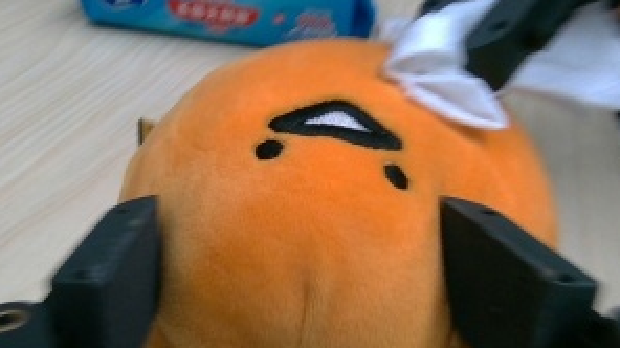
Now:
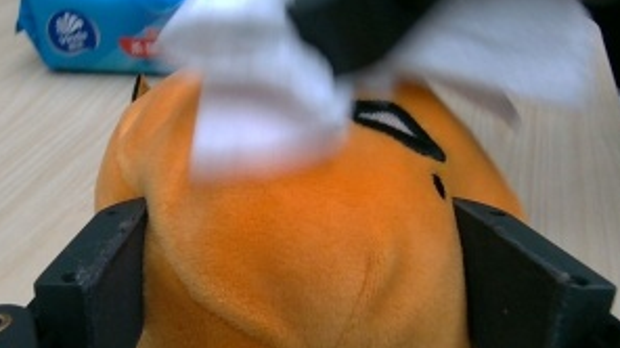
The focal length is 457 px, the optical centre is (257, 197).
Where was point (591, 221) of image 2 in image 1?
[591, 199]
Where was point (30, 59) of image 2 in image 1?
[71, 10]
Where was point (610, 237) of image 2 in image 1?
[606, 214]
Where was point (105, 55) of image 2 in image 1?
[151, 13]
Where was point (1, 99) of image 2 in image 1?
[44, 44]
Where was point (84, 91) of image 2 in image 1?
[127, 45]
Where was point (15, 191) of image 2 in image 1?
[70, 128]
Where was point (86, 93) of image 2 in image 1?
[129, 47]
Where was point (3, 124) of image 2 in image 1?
[50, 67]
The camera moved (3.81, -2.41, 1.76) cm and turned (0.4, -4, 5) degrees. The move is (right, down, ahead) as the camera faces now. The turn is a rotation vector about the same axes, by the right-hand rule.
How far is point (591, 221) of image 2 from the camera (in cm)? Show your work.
Match in image 1: (591, 199)
Lens distortion: small
With the camera's turn undone = (591, 199) rotated by (-0.4, 4, -5) degrees = (642, 170)
Shift in x = 642 − 591 = 51 px
Pixels from centre = 642 − 257 = 385 px
Depth = (focal length × move right − pixels from centre × move ahead) / shift = (457 × 3.81 − 385 × 1.76) / 51 = (1741.17 − 677.6) / 51 = 1063.57 / 51 = 20.9 cm
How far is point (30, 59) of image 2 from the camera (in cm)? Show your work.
Match in image 1: (71, 10)
Lens distortion: small
With the camera's turn undone = (71, 10) rotated by (-0.4, 4, -5) degrees = (93, 34)
Shift in x = 93 − 30 = 63 px
Pixels from centre = 93 − 257 = -164 px
Depth = (focal length × move right − pixels from centre × move ahead) / shift = (457 × 3.81 − (-164) × 1.76) / 63 = (1741.17 − (-288.64)) / 63 = 2029.81 / 63 = 32.2 cm
